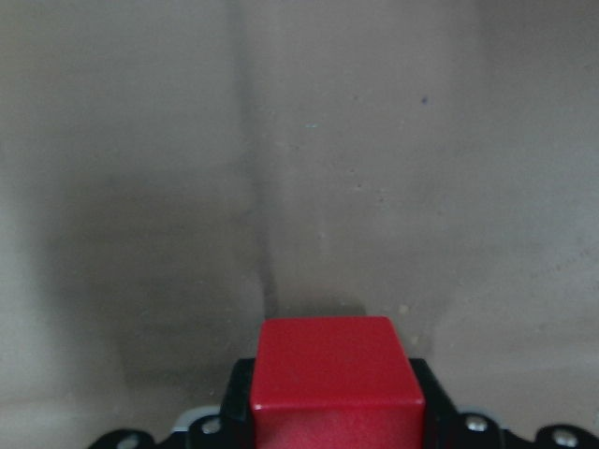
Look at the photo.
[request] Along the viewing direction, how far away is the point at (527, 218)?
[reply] approximately 170 millimeters
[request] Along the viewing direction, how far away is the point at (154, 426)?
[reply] approximately 188 millimeters
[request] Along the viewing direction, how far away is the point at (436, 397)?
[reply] approximately 126 millimeters
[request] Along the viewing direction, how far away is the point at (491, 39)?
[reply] approximately 155 millimeters
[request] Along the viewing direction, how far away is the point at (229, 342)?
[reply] approximately 179 millimeters
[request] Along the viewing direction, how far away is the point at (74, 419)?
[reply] approximately 187 millimeters
